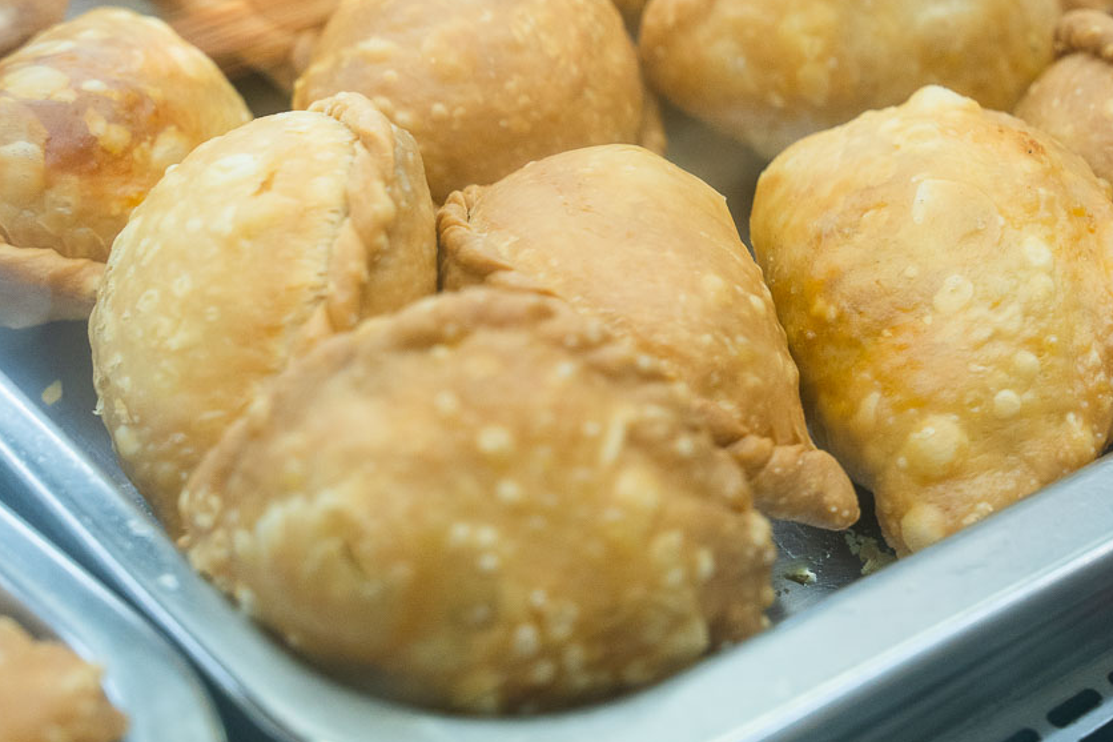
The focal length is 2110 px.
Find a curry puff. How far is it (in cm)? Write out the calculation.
Position in the image: (482, 510)
Edge pixels: (195, 478), (774, 546)
Apparent size = √((774 - 195)² + (546 - 478)²) = 583 px
Physical size ≈ 10.0 cm
Depth = focal length × physical size / apparent size = 2110 × 10.0 / 583 = 36.2 cm
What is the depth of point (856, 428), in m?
0.432
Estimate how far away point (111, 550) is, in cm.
37.9
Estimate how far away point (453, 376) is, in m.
0.362
